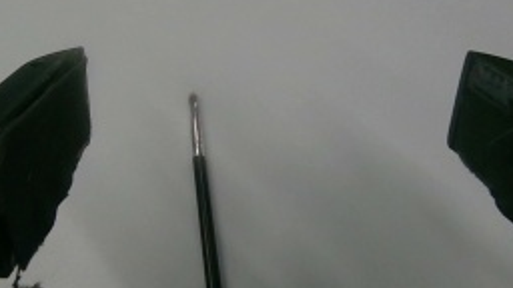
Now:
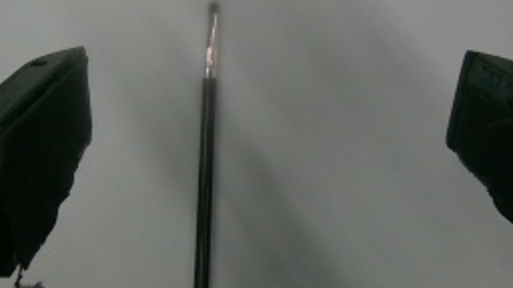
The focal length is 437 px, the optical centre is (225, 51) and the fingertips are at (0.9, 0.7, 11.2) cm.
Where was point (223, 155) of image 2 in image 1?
[220, 214]
